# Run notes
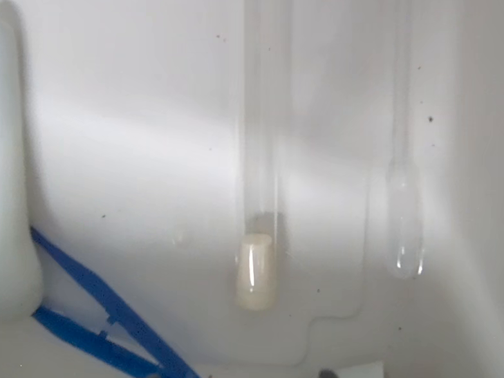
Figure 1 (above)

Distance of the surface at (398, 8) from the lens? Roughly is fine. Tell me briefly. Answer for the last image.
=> Looks like 0.15m.
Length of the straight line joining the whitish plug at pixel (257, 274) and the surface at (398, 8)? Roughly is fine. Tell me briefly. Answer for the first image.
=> My estimate is 0.10m.
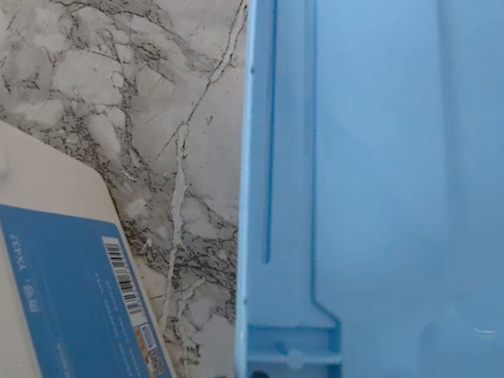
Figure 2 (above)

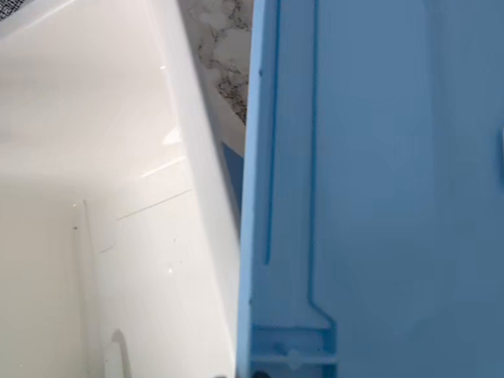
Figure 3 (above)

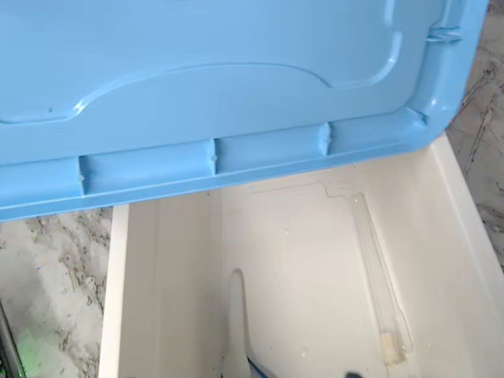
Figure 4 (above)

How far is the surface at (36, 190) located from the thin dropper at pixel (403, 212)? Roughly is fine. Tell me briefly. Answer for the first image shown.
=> My estimate is 0.14m.
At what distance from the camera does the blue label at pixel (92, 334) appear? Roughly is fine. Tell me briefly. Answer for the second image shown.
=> Close to 0.18m.
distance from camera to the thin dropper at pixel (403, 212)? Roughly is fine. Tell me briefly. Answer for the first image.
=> Roughly 0.17m.
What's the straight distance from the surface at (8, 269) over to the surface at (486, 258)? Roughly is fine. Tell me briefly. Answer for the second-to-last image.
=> About 0.31m apart.
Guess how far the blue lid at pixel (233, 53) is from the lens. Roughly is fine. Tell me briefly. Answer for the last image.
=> Around 0.19m.
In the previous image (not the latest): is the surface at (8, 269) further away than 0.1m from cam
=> Yes.
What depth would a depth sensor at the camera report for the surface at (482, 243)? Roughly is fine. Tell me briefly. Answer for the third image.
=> Looks like 0.12m.
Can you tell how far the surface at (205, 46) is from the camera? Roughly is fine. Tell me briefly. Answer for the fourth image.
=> Approximately 0.18m.
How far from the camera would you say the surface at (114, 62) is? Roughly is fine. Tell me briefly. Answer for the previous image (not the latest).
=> The surface at (114, 62) sits about 0.24m away.
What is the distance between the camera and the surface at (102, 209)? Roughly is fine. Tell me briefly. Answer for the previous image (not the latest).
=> It's about 0.38m away.
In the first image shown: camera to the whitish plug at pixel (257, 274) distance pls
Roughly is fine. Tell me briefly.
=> Roughly 0.17m from the viewpoint.
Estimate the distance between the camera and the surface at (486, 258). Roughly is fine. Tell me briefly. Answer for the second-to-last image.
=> Roughly 0.12m from the viewpoint.
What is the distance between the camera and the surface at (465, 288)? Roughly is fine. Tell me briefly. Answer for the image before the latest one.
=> 0.12m.
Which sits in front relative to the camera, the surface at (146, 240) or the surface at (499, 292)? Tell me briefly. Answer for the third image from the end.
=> The closer one is the surface at (499, 292).
